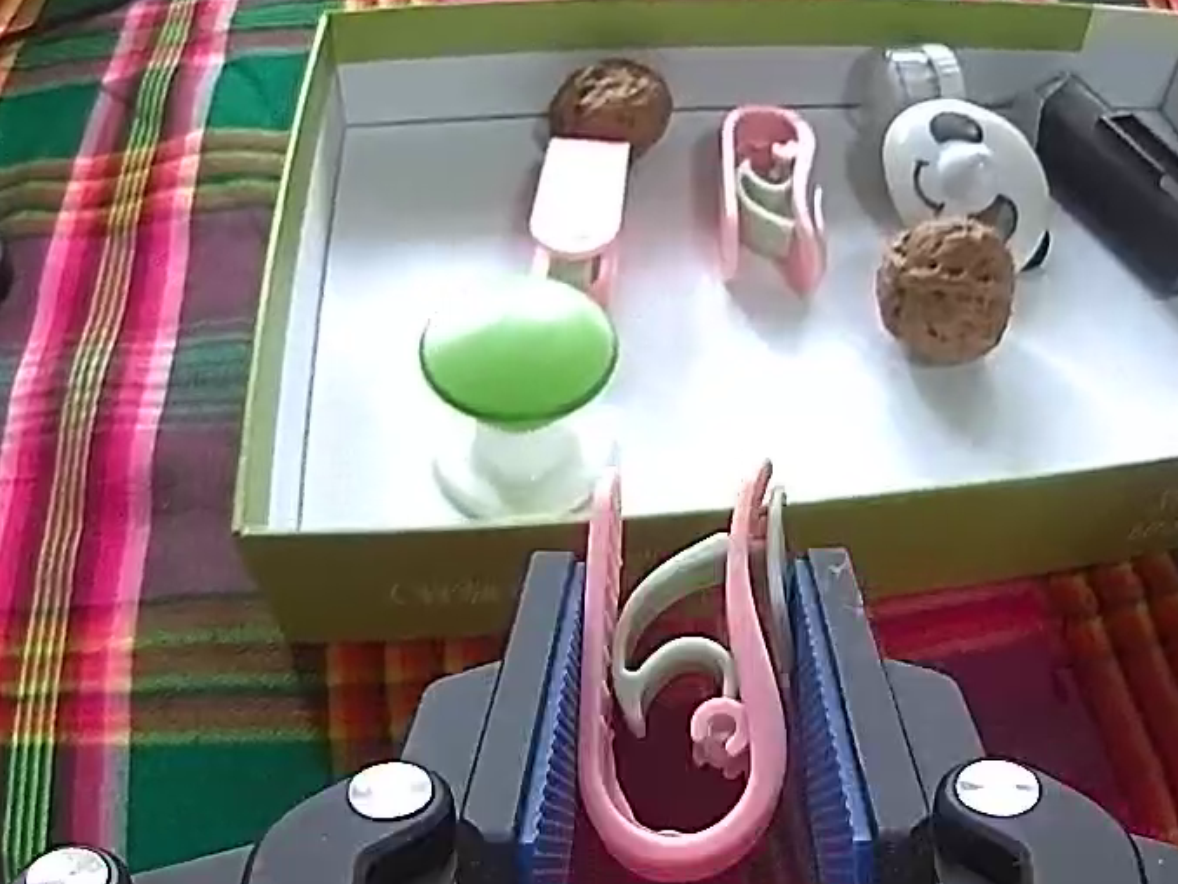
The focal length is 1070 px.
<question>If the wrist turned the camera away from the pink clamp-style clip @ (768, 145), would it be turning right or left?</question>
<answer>left</answer>
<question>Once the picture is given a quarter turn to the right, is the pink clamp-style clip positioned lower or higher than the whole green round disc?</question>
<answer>lower</answer>
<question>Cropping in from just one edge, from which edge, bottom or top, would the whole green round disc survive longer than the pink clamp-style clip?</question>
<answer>top</answer>
